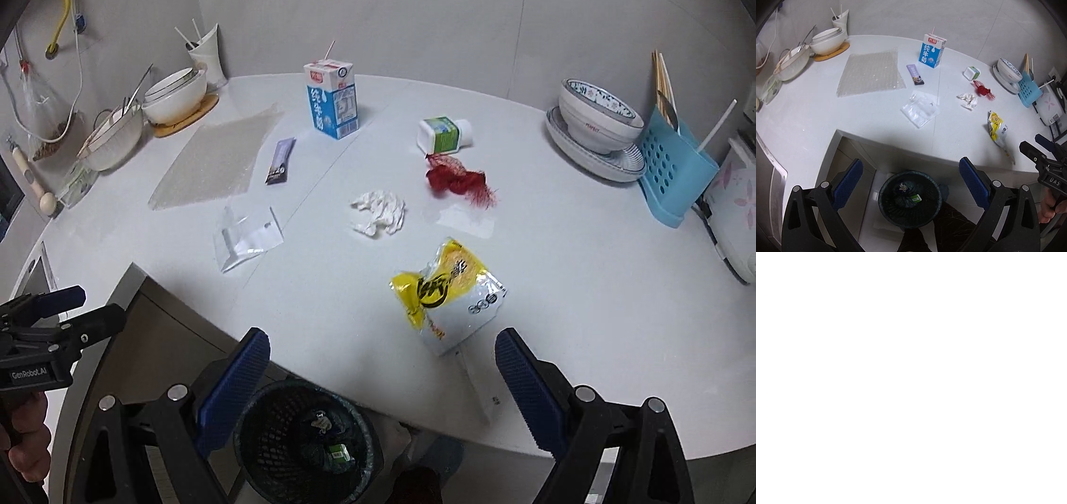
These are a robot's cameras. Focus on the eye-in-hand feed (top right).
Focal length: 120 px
Compare the depth of point (906, 158) and the dark liner at (930, 185); which is closer to the camera?
(A) point (906, 158) (B) the dark liner at (930, 185)
=> A
How far does the camera sit from point (932, 31)?
(A) 11.2 inches (B) 7.4 inches (C) 17.0 inches (D) 25.8 inches
=> C
is point (914, 63) more distant from the lens than point (851, 213)
(A) No (B) Yes
=> A
what's the real distance the dark liner at (930, 185) to point (908, 194)
(A) 18.8 inches (B) 9.0 inches
=> B
how far away is point (861, 216) from the camera in this shot
(A) 25.2 inches (B) 53.9 inches
=> A
Give me the depth of point (908, 194).
(A) 26.5 inches (B) 12.1 inches
=> A
Quick one: depth of point (887, 43)?
(A) 30.3 inches (B) 17.2 inches (C) 53.2 inches
=> B
